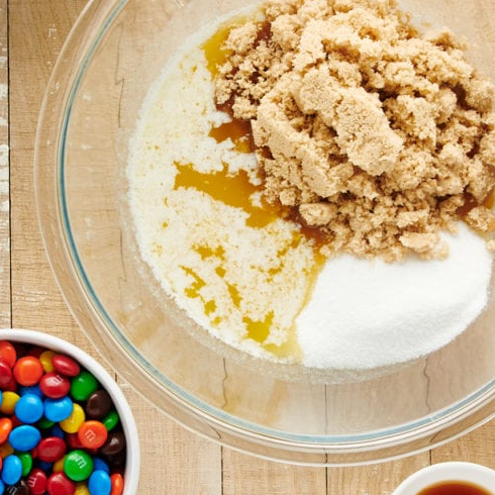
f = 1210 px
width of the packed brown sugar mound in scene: 14 cm
